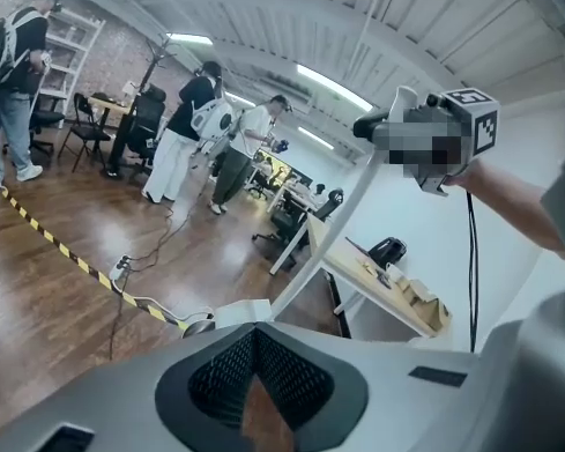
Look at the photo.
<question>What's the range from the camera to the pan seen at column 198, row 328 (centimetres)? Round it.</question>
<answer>The pan seen at column 198, row 328 sits about 59 centimetres away.</answer>
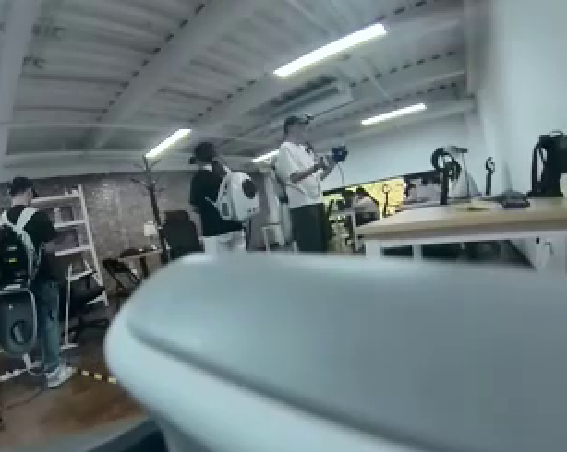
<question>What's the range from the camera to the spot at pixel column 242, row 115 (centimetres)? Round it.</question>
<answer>The spot at pixel column 242, row 115 sits about 508 centimetres away.</answer>
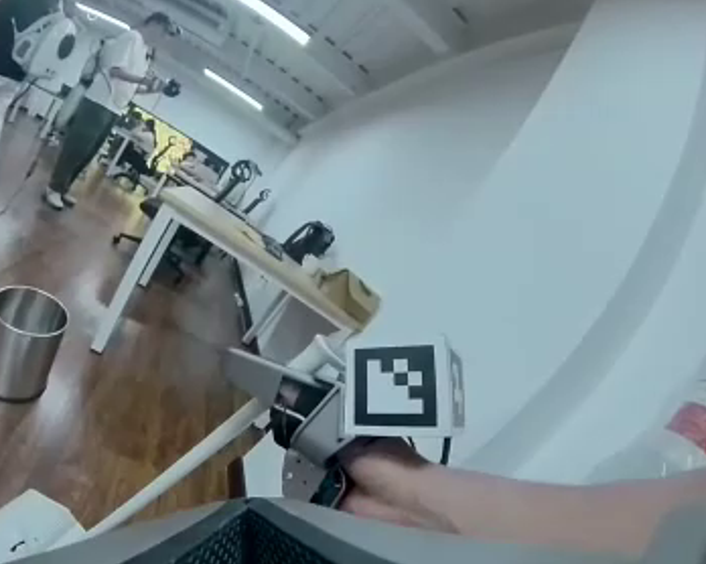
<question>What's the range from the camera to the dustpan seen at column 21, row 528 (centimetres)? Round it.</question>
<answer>The dustpan seen at column 21, row 528 sits about 26 centimetres away.</answer>
